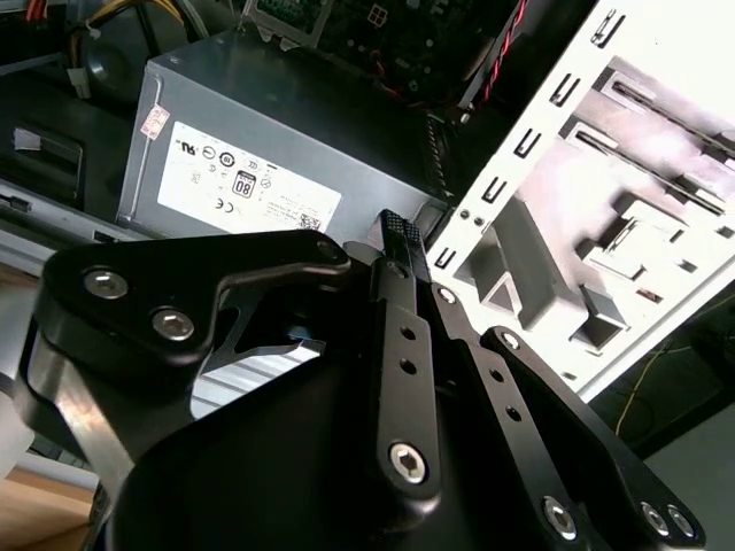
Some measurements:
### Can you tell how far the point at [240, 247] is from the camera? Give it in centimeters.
10 cm

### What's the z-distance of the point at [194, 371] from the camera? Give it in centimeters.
7 cm

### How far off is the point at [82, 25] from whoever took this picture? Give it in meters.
0.27 m

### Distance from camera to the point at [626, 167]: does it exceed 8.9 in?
Yes

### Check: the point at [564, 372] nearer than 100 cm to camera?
Yes

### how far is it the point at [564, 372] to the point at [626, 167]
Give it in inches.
9 in

